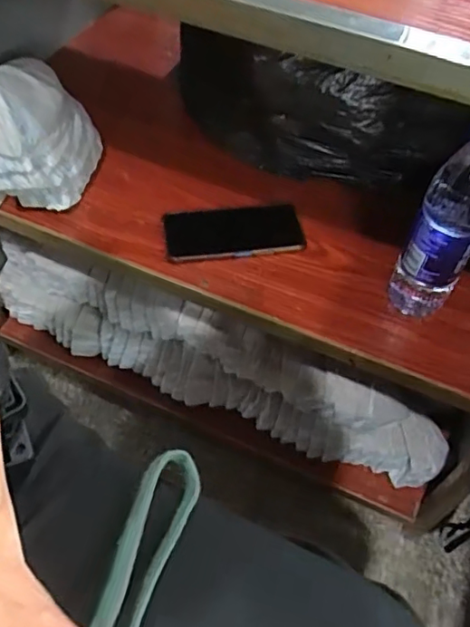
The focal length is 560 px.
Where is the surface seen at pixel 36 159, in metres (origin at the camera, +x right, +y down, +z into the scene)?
(-0.211, -0.163, 0.597)

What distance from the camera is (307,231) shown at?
26.90 inches

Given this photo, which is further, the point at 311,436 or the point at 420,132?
the point at 311,436

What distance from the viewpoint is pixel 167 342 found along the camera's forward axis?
0.90 m

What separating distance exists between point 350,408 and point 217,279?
0.930 feet

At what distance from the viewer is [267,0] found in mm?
361

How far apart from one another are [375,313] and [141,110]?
0.45 metres

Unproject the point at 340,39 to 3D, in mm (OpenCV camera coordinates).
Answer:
(66, -172, 349)

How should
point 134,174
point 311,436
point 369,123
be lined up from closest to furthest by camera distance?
point 369,123
point 134,174
point 311,436

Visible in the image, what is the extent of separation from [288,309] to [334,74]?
0.26 metres

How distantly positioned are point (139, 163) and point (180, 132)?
0.271ft

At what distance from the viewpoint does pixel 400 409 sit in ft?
2.60

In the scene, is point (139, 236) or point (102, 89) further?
point (102, 89)

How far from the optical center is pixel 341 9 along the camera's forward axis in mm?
358

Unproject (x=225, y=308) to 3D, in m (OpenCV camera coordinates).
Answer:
(-0.010, -0.006, 0.624)

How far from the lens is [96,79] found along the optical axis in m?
0.82

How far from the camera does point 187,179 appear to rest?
74.1cm

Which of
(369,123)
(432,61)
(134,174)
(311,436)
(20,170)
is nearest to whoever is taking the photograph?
(432,61)

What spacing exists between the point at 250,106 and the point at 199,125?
0.11 meters

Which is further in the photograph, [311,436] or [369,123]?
[311,436]

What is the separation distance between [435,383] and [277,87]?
1.245ft

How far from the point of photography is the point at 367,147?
672 mm

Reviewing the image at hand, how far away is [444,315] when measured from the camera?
0.62 meters
